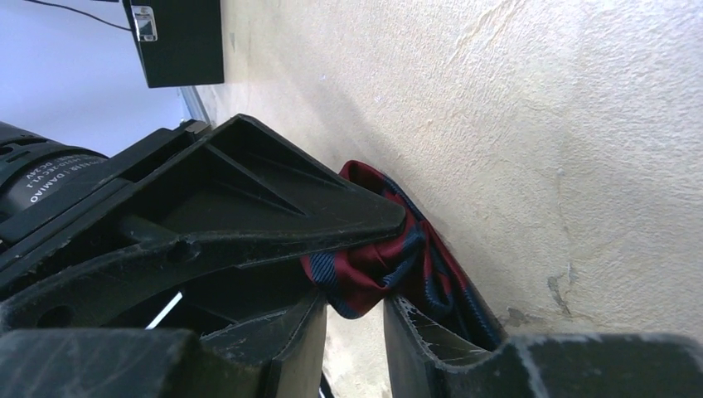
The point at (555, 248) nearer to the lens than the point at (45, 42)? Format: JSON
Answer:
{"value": true}
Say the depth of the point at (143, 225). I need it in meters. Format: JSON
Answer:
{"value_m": 0.109}
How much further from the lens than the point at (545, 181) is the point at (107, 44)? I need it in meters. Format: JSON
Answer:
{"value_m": 0.516}
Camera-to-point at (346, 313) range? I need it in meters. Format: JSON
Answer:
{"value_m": 0.141}
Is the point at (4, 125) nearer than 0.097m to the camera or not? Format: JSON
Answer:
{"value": false}
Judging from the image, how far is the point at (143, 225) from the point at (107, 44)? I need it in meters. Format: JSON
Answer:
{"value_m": 0.686}
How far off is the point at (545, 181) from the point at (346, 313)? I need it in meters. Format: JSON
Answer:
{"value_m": 0.086}
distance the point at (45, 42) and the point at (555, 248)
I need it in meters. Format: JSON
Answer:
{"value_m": 0.780}
